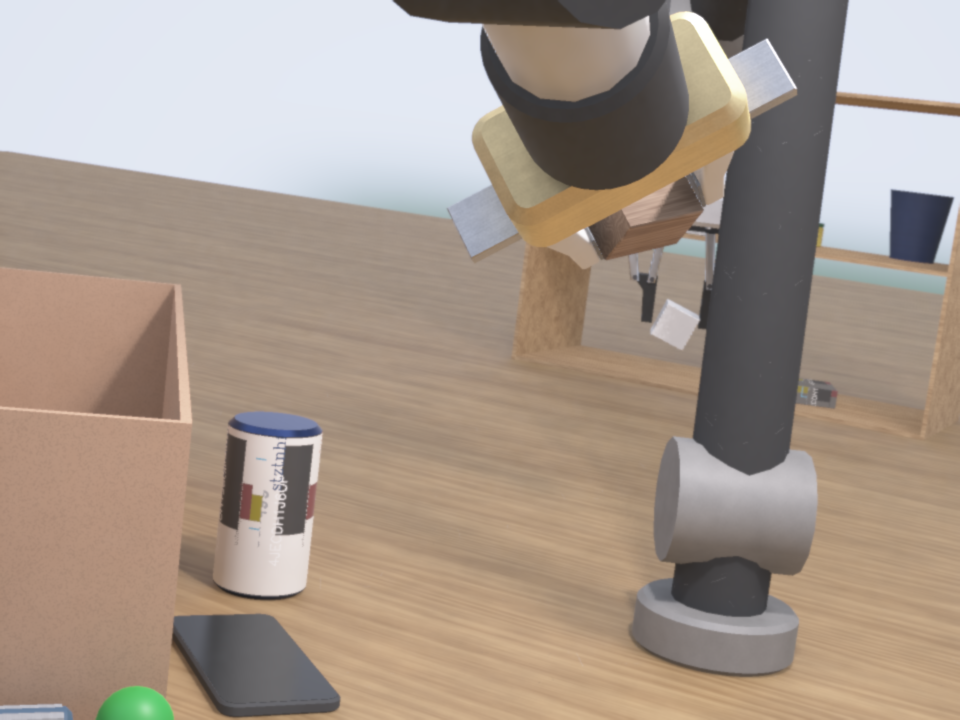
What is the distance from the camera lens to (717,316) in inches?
40.22

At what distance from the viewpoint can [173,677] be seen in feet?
2.908

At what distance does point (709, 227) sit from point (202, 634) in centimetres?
59.6

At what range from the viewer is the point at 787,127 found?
995 millimetres

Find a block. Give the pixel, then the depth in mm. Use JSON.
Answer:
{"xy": [674, 325], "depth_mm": 1323}

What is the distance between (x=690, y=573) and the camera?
1030 millimetres

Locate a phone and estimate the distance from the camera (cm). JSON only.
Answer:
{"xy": [252, 666], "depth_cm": 89.7}

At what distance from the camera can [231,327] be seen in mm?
2304

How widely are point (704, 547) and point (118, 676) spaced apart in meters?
0.405

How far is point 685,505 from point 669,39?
595mm

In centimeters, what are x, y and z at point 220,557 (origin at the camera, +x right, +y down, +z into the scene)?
(-18.1, 13.8, 104.9)

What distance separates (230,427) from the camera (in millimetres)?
1039

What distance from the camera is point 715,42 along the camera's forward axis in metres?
0.505

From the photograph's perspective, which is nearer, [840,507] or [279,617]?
[279,617]

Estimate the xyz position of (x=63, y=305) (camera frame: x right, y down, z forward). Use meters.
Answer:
(-0.372, -0.049, 1.340)

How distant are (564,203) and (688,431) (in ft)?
4.667

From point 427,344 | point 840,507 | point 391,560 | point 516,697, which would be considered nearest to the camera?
point 516,697

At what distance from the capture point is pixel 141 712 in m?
0.748

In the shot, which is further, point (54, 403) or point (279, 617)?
point (54, 403)
